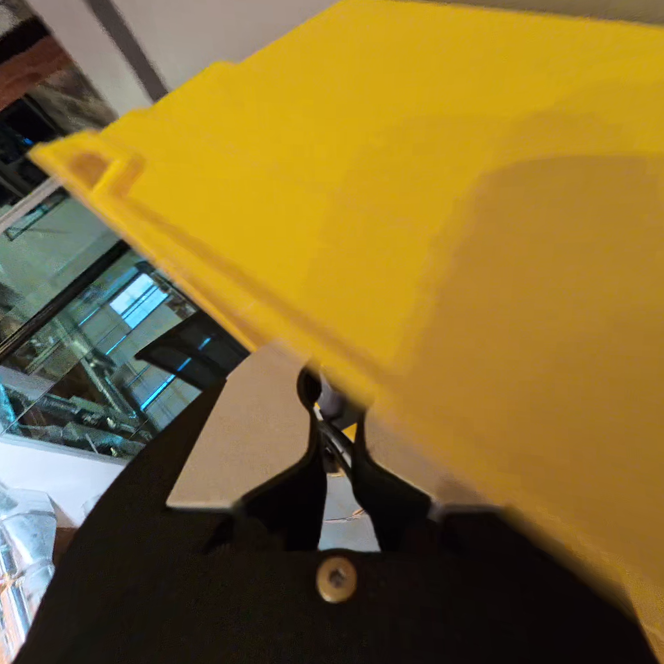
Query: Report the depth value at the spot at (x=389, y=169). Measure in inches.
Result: 2.7
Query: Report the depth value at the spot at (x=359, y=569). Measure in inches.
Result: 1.9
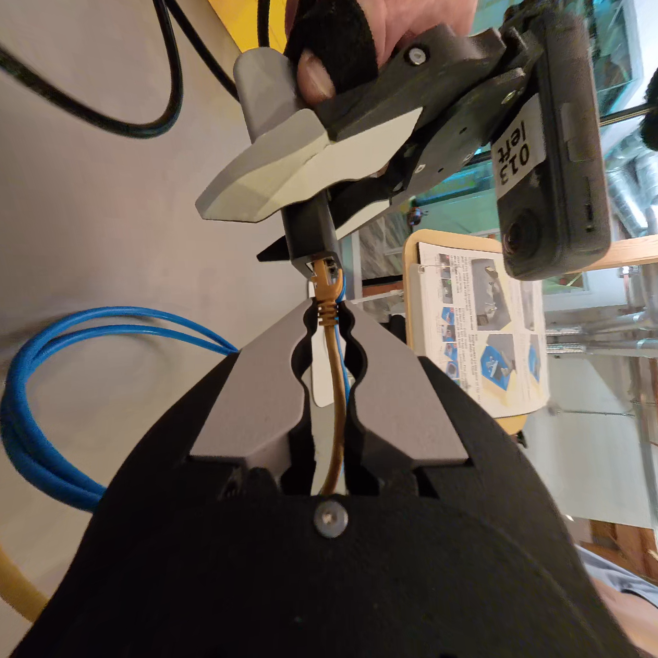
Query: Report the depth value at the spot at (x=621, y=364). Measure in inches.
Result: 139.8
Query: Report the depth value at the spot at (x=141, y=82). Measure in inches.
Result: 8.8
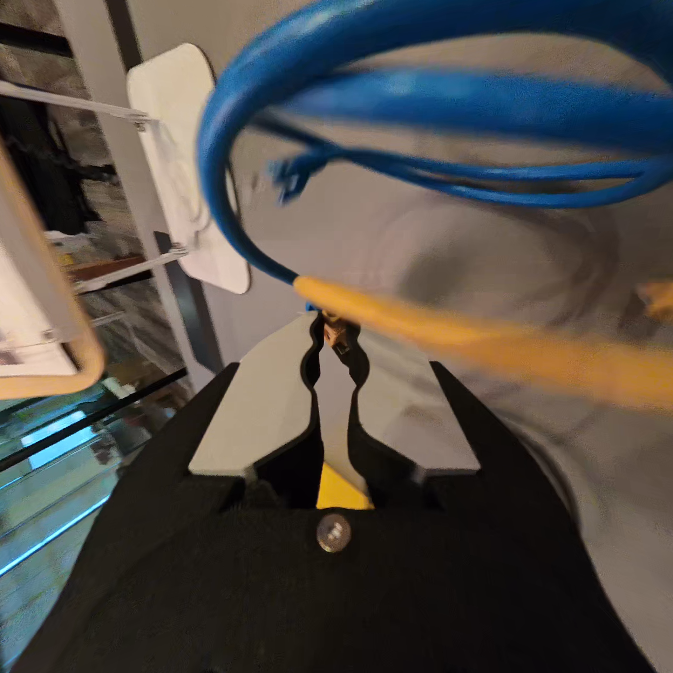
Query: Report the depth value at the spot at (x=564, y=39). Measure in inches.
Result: 4.6
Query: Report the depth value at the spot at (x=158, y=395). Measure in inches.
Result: 146.4
